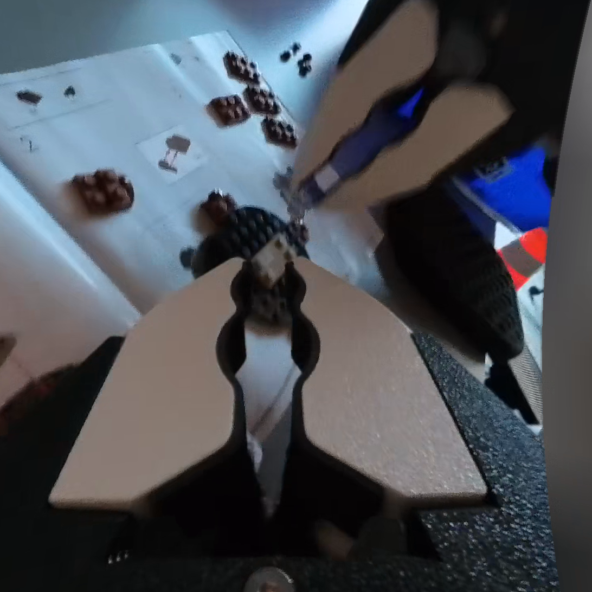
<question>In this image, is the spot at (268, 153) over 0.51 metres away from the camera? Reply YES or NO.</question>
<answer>NO</answer>
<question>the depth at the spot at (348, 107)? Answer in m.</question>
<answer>0.194 metres from the camera.</answer>
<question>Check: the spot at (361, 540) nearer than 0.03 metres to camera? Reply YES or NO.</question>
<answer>NO</answer>
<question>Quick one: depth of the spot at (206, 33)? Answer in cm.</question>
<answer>The camera is 26.8 centimetres from the spot at (206, 33).</answer>
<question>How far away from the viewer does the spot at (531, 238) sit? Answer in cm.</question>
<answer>Close to 126.6 centimetres.</answer>
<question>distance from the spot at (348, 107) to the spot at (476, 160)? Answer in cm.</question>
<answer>6.0 centimetres</answer>
